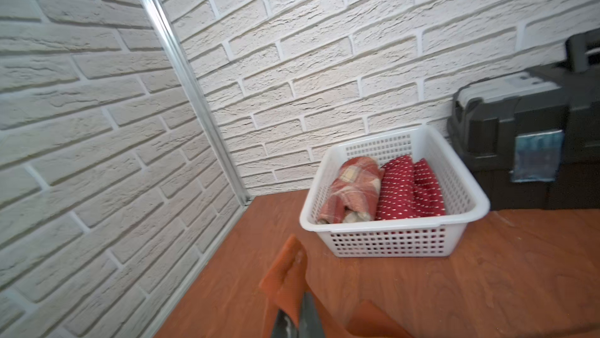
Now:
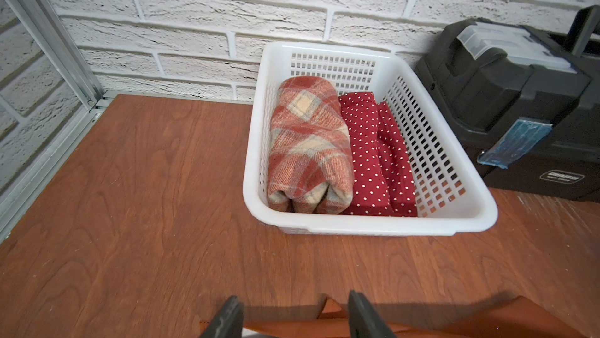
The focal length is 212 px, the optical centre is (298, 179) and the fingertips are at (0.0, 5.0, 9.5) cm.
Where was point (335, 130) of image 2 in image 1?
[366, 182]
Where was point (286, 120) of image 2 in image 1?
[337, 185]
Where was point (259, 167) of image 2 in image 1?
[312, 208]
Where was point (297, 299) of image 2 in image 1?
[343, 300]
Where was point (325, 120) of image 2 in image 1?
[363, 179]
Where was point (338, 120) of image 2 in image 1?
[371, 177]
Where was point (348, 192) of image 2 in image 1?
[362, 211]
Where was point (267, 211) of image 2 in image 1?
[311, 225]
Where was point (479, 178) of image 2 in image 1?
[475, 184]
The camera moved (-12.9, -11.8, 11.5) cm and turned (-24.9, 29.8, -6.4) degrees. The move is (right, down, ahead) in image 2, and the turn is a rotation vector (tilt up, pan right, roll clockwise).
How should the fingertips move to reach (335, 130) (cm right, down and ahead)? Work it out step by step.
In image 1: (366, 182)
Lens distortion: small
Without the rotation = (366, 182) rotated by (24.9, -29.8, 6.4) degrees = (257, 85)
Shift in x = 257 - 335 = -78 px
Pixels from centre = 257 - 298 = -41 px
Depth = (focal length * move right - pixels from centre * move ahead) / shift = (212 * (-12.9) - (-41) * 11.5) / (-78) = (-2734.8 - (-471.5)) / (-78) = -2263.3 / (-78) = 29.0 cm
Right of the camera ≈ 5.2 cm
Down from the camera ≈ -6.3 cm
Offset = (right, down, depth) - fingertips = (5.2, -6.3, 29.0) - (0.0, 5.0, 9.5) = (5.2, -11.3, 19.5) cm
Is that point where the fingertips would close? no
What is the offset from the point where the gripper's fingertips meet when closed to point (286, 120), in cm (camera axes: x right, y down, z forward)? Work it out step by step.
In image 1: (337, 185)
Lens distortion: small
Without the rotation = (337, 185) rotated by (24.9, -29.8, 6.4) degrees = (225, 82)
Shift in x = 225 - 286 = -61 px
Pixels from centre = 225 - 298 = -73 px
Depth = (focal length * move right - pixels from centre * move ahead) / shift = (212 * (-12.9) - (-73) * 11.5) / (-61) = (-2734.8 - (-839.5)) / (-61) = -1895.3 / (-61) = 31.1 cm
Right of the camera ≈ -1.7 cm
Down from the camera ≈ -8.1 cm
Offset = (right, down, depth) - fingertips = (-1.7, -8.1, 31.1) - (0.0, 5.0, 9.5) = (-1.7, -13.1, 21.6) cm
Is that point where the fingertips would close? no
